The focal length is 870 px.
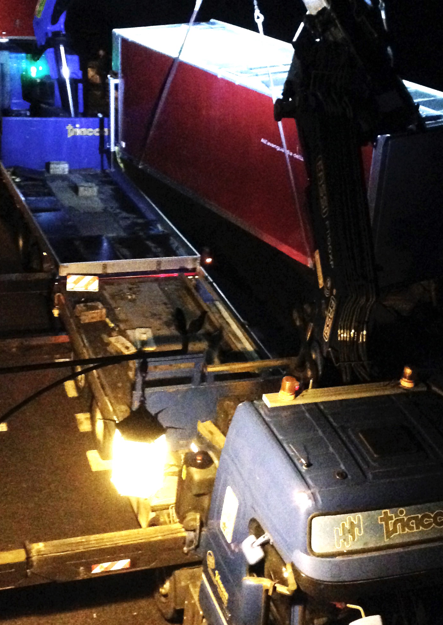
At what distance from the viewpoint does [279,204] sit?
1380 cm

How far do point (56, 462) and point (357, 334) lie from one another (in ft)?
16.0

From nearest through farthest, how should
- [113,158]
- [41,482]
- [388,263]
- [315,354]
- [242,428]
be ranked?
[242,428]
[315,354]
[41,482]
[388,263]
[113,158]

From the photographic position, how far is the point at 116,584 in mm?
8886

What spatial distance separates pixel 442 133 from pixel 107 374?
6146mm

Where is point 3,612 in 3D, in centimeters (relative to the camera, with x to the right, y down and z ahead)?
(-209, 288, 839)

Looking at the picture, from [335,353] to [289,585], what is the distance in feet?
7.86

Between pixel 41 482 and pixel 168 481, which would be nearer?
pixel 168 481

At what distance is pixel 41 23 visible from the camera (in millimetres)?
17150

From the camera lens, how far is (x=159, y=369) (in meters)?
9.02

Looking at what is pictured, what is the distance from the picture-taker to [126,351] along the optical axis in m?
9.65

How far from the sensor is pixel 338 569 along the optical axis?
5257mm

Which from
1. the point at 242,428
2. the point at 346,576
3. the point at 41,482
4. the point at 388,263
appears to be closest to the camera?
the point at 346,576

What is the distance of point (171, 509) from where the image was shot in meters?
8.24

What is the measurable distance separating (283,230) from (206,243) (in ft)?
12.8

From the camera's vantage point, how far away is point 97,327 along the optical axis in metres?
10.1

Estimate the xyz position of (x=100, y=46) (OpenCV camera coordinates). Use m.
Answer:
(-4.92, -10.89, 35.52)

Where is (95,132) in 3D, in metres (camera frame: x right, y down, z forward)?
(-2.22, -3.18, 15.31)

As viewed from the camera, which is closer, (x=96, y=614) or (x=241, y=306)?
(x=96, y=614)

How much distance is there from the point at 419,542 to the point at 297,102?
391cm

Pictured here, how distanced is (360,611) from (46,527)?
16.0 ft

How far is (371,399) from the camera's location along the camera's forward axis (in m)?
6.48
